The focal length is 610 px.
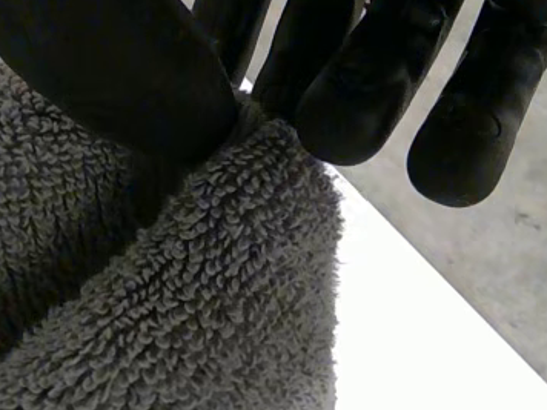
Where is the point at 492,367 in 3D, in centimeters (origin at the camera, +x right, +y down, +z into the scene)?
(21.2, 15.8, 58.5)

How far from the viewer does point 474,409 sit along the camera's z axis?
50.5cm

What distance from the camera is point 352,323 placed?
0.477 metres

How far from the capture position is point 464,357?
56.1cm

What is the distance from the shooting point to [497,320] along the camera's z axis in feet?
2.144

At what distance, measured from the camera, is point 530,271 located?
62.8 cm

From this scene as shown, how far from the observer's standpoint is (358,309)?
501 mm

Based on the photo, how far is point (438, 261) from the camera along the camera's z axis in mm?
667

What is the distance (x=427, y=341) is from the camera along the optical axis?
53.6 centimetres

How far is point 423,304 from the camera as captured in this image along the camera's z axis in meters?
0.585
